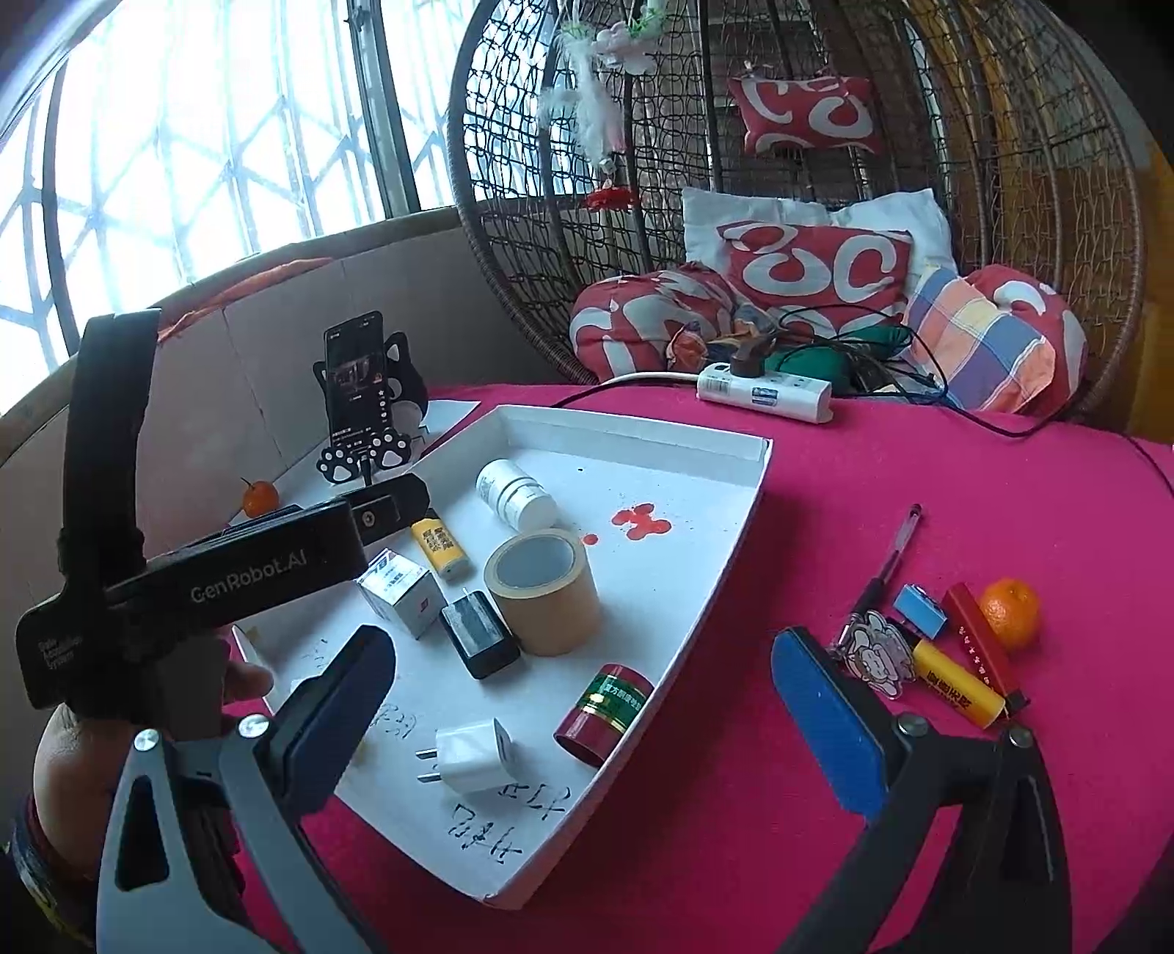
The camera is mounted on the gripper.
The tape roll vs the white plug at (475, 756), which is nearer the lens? Of the tape roll and the white plug at (475, 756), the one in front from the camera's view is the white plug.
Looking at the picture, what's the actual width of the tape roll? A gripper closing on the tape roll needs an opening of about 47 mm.
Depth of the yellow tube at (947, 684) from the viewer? The depth at the yellow tube at (947, 684) is 138 mm.
